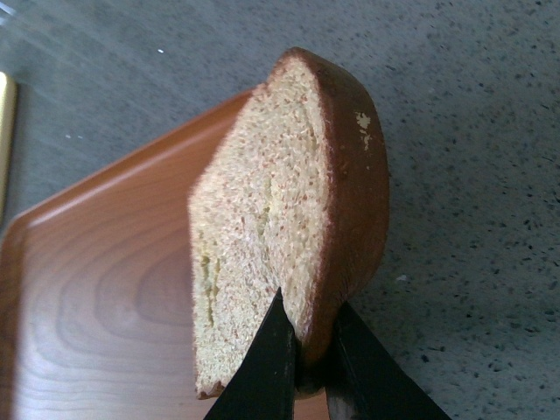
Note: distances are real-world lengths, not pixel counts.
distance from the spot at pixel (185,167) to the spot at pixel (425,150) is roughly 15.3 cm
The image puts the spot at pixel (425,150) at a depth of 16.9 cm.
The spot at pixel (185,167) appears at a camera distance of 23.8 cm.
